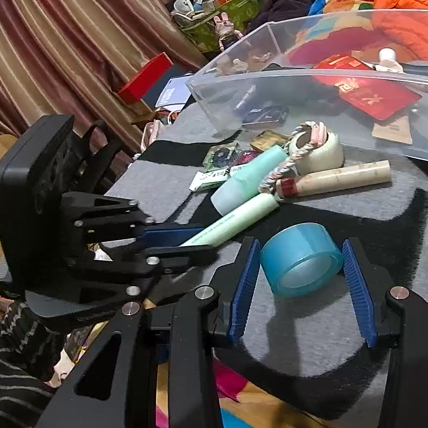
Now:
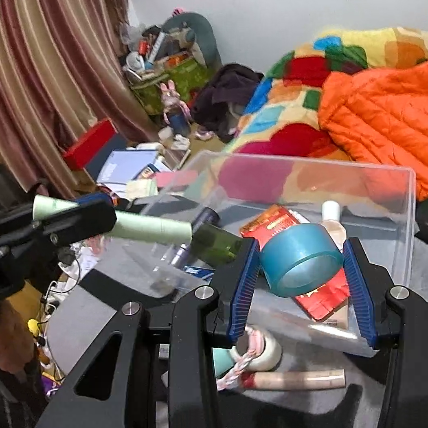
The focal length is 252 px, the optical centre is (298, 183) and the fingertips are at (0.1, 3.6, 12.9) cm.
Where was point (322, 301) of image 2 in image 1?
[383, 109]
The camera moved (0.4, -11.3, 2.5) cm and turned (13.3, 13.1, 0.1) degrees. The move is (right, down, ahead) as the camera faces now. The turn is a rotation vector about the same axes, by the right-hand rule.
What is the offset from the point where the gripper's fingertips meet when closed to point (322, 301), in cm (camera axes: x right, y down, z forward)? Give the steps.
Same point in image 1: (383, 109)
Lens distortion: too large to triangulate
Estimated depth ≈ 19.0 cm
Right of the camera ≈ 2.0 cm
Down from the camera ≈ 9.7 cm
Offset = (right, down, depth) - fingertips = (2.0, 9.7, 19.0) - (0.1, 3.6, 12.9) = (1.9, 6.1, 6.1) cm
Is that point where the fingertips would close? no
